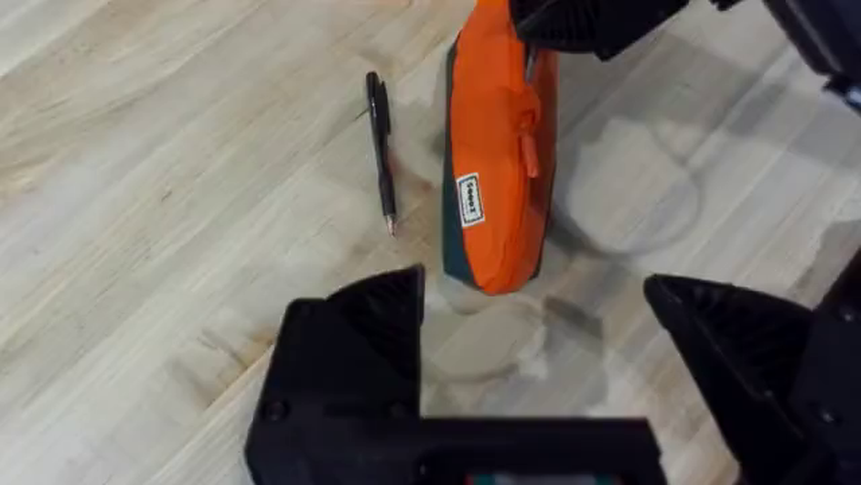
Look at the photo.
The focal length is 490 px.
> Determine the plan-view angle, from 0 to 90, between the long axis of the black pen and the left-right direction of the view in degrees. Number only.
84
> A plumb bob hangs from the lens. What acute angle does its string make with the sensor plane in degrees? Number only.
75
